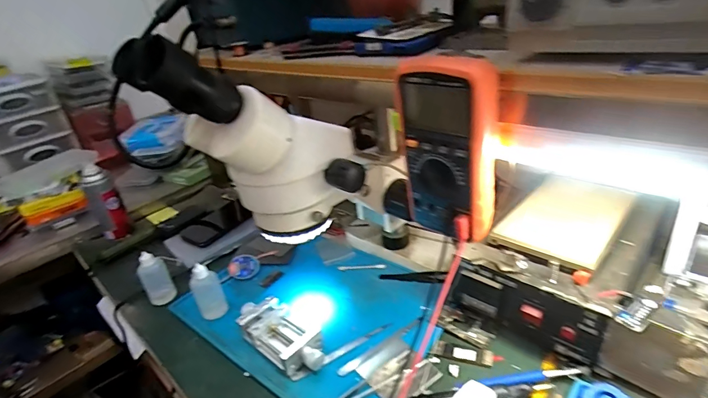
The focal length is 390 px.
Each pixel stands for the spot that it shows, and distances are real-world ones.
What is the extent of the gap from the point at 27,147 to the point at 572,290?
1127mm

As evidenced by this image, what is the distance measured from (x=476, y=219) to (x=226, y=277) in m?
0.40

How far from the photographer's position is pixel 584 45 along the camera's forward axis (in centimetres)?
31.7

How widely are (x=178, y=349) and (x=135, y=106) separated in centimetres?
79.6

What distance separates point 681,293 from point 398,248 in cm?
35.8

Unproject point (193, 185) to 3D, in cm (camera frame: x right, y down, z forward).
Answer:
(-37.4, -3.2, 91.2)

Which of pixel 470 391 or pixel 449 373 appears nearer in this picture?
pixel 470 391

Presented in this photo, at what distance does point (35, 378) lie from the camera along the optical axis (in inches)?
31.38

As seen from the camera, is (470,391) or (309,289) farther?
(309,289)

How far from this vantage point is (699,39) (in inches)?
10.64

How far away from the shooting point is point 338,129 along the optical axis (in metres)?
0.40

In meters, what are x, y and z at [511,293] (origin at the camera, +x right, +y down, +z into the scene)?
(0.182, 0.109, 0.451)

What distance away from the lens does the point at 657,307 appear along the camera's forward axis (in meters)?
0.35

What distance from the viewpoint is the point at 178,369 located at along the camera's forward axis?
1.574ft

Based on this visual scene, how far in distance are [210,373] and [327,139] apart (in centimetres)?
30.8

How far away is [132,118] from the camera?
3.510 feet

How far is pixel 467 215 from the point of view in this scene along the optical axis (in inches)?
15.09

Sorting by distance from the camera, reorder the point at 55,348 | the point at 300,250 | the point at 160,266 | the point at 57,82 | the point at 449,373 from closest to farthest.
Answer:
the point at 449,373 → the point at 160,266 → the point at 300,250 → the point at 55,348 → the point at 57,82

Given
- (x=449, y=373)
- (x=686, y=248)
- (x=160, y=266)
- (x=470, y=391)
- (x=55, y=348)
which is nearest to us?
(x=470, y=391)

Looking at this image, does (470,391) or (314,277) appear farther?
(314,277)

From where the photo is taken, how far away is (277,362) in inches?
17.46

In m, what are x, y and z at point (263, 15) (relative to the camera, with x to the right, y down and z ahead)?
(-0.156, -0.316, 0.673)

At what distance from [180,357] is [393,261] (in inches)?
12.30
